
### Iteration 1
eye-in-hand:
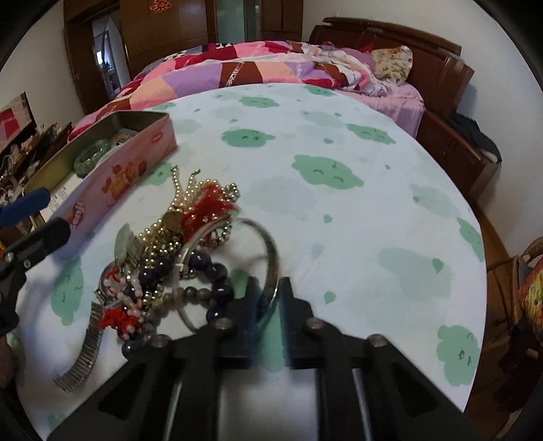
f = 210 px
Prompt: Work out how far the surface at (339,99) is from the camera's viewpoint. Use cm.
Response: approximately 30.4 centimeters

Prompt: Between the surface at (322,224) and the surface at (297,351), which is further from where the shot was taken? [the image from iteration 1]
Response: the surface at (322,224)


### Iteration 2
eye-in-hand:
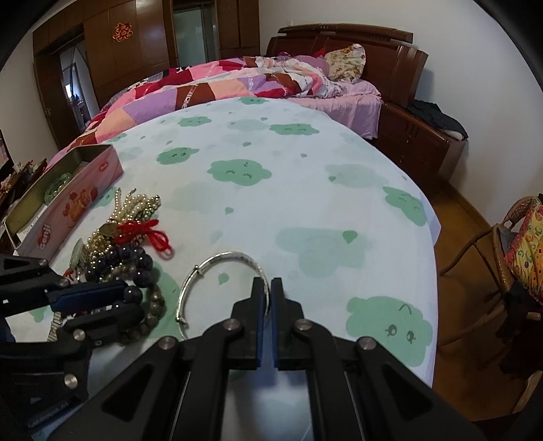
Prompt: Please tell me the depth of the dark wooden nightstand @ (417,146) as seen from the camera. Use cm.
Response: approximately 90.9 centimeters

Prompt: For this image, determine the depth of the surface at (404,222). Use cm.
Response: approximately 14.8 centimeters

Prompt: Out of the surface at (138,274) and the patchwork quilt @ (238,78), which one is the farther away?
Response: the patchwork quilt @ (238,78)


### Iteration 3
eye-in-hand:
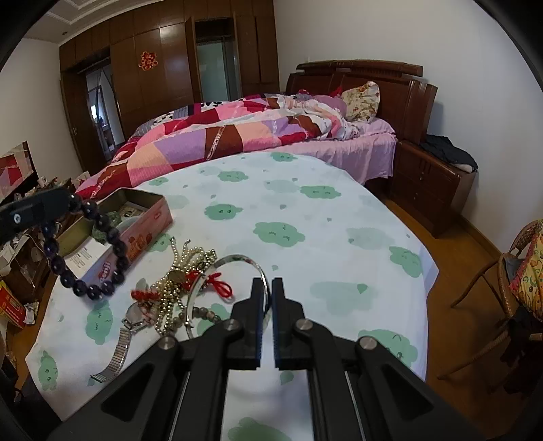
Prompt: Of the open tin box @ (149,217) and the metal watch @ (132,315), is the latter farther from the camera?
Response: no

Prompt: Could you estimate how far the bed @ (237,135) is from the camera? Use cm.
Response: approximately 94.3 centimeters

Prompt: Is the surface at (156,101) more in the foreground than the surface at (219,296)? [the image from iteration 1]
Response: no

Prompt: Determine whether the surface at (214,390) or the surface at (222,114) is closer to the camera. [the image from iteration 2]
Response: the surface at (214,390)


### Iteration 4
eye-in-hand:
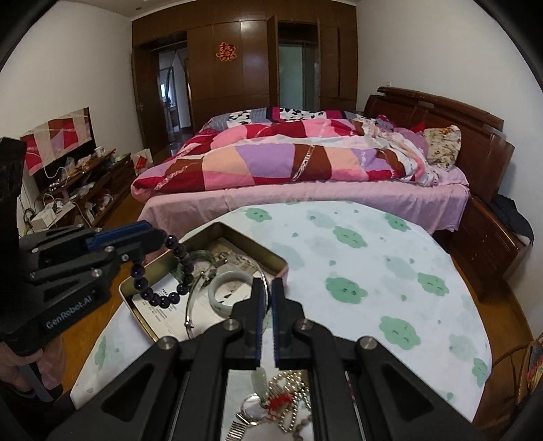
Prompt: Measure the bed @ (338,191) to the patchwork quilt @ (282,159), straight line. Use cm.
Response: approximately 28.4 centimeters

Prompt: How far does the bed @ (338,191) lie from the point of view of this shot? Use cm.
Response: approximately 86.7 centimeters

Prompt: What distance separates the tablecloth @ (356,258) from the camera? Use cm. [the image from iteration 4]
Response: approximately 33.2 centimeters

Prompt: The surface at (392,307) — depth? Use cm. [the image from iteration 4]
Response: approximately 25.0 centimeters


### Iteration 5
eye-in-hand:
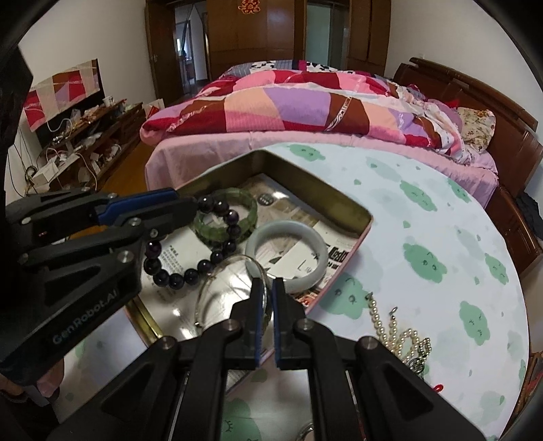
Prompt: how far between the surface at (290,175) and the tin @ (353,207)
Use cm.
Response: approximately 7.9 centimeters

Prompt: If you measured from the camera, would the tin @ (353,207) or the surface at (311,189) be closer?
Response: the tin @ (353,207)

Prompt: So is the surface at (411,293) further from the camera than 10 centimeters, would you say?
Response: yes

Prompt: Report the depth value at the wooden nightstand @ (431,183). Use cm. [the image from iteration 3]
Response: approximately 95.1 centimeters


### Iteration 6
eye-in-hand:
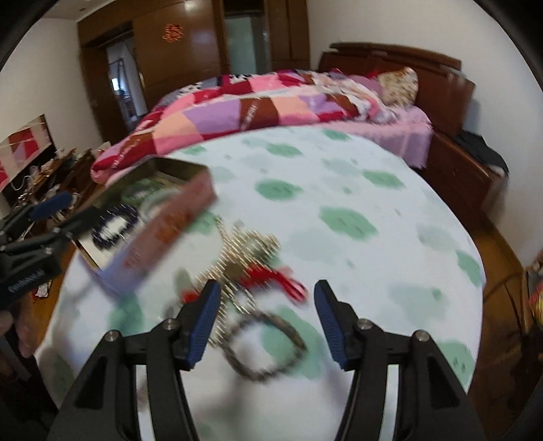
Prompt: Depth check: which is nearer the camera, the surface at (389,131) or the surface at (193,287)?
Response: the surface at (193,287)

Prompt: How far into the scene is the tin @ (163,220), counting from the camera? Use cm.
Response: approximately 21.5 centimeters

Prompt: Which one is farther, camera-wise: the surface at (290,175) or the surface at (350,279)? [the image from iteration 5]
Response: the surface at (290,175)

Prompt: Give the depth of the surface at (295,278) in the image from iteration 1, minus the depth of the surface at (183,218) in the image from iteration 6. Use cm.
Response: -11.5 centimeters

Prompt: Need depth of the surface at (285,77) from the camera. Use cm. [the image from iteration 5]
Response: approximately 80.2 centimeters

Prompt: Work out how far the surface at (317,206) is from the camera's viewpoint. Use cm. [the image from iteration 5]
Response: approximately 22.2 centimeters

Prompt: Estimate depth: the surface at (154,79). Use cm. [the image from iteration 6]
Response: approximately 214.8 centimeters

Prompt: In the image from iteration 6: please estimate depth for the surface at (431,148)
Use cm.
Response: approximately 96.1 centimeters

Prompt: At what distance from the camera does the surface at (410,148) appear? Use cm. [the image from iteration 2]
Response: approximately 97.0 centimeters

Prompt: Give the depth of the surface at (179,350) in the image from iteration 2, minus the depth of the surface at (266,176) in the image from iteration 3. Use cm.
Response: -34.5 centimeters

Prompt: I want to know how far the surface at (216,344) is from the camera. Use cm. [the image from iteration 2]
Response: approximately 6.7 centimeters

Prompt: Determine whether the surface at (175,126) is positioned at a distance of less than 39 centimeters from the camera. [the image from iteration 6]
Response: no

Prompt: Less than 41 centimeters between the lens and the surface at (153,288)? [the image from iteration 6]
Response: yes

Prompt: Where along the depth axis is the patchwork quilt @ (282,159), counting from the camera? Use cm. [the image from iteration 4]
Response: approximately 86.0 centimeters

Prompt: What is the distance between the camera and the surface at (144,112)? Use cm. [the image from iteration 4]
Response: approximately 259.7 centimeters

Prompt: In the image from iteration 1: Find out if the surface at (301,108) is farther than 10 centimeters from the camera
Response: yes

